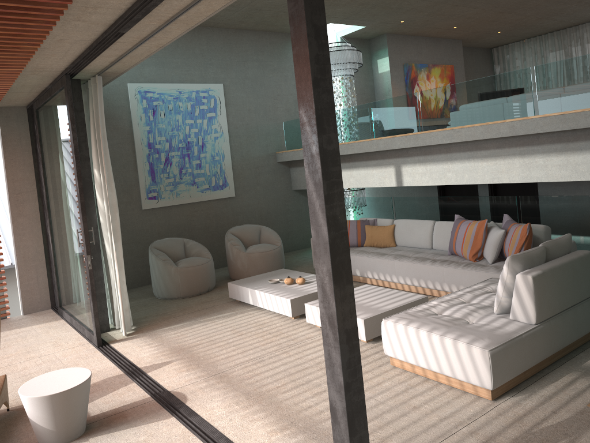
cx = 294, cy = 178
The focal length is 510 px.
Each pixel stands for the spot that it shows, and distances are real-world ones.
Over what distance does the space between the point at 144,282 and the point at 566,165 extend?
6.33 m

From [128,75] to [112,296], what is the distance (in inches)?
150

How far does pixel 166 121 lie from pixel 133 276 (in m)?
2.60

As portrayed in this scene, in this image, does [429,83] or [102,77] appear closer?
[102,77]

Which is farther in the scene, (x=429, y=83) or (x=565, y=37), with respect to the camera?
(x=565, y=37)

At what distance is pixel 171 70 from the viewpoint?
8668mm

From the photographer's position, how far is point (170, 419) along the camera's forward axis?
370 cm

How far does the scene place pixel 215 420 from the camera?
3565 mm

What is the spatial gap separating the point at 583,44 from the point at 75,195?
11.9 metres

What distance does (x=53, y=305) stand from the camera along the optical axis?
24.5ft

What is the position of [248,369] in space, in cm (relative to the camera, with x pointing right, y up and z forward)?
(-40, -165, 441)

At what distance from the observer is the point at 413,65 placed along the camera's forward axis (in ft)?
37.7

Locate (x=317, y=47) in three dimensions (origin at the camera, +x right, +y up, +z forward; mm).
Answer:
(100, 594, 2299)

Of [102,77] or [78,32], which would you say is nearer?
[78,32]

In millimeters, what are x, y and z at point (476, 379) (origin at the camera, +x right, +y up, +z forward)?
(1224, -1353, 3439)

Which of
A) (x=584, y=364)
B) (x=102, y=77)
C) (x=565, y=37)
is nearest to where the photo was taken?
(x=584, y=364)

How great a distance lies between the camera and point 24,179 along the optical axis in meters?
7.31

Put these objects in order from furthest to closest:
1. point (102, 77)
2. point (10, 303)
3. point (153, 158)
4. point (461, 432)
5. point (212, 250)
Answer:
point (10, 303) > point (212, 250) > point (153, 158) > point (102, 77) > point (461, 432)

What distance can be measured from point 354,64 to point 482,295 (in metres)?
6.54

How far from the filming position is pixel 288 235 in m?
9.97

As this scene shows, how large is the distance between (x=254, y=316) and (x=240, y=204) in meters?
3.64

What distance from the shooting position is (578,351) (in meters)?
4.06

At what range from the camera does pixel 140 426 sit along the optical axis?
3.64 meters
